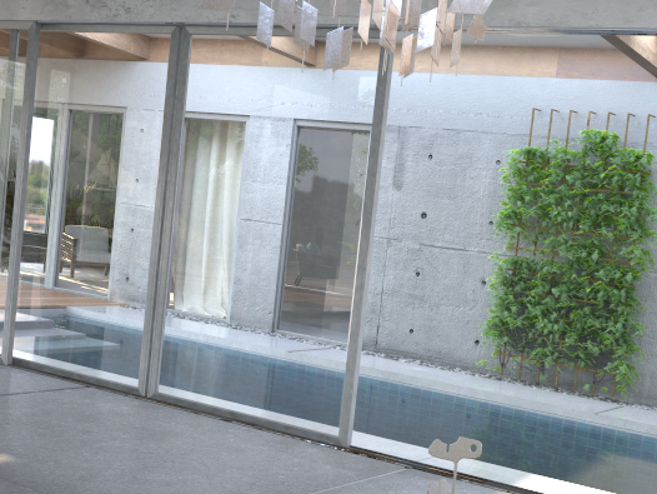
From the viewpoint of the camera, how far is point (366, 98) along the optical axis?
728cm

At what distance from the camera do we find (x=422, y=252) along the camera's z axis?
11.8 meters

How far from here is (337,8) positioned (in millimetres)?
2859

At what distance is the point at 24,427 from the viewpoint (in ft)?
23.0

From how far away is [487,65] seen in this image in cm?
1152

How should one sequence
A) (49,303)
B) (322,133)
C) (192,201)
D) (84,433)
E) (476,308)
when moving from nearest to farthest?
(84,433)
(322,133)
(192,201)
(49,303)
(476,308)

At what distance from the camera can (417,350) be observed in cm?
1179

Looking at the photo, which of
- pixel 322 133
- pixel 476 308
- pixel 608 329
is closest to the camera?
pixel 322 133

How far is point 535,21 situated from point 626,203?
4.25m

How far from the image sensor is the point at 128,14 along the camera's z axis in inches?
330

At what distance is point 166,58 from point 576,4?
10.8ft

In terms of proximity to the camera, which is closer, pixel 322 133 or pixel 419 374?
pixel 322 133

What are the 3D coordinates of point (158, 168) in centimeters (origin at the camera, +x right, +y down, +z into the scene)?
(-125, -57, 835)

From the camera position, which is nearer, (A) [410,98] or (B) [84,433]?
(B) [84,433]

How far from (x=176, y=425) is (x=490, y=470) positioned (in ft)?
6.92

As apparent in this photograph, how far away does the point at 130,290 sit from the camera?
27.8ft

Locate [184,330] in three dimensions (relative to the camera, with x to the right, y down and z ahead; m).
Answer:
(-1.04, 0.61, 8.15)

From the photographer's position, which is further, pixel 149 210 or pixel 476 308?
pixel 476 308

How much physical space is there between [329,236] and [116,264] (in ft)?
6.52

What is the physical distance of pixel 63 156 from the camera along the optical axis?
8950 mm

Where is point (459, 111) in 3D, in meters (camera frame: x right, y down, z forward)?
(1.37, -1.41, 11.59)

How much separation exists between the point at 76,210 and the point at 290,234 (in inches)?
82.8

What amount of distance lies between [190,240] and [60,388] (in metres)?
1.49
